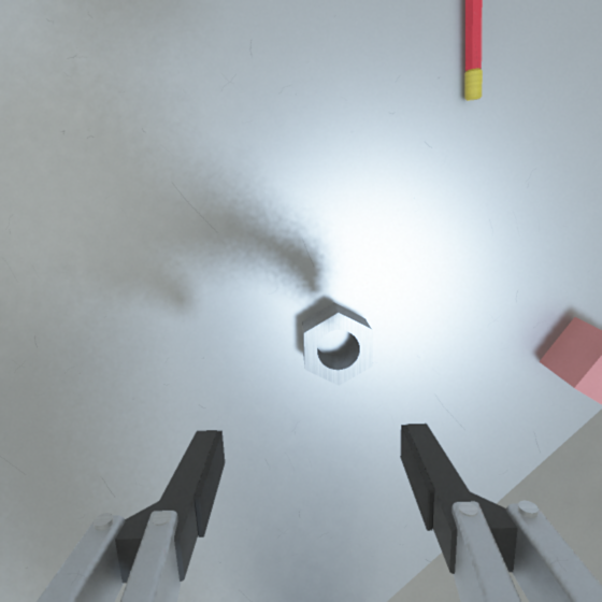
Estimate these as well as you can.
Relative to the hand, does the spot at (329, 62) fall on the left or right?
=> Confirmed: right.
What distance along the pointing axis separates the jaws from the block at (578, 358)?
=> About 95 mm.
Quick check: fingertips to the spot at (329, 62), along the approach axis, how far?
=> Approximately 105 mm.
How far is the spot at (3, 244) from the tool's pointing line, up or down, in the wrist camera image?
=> I'd say 60 mm up.
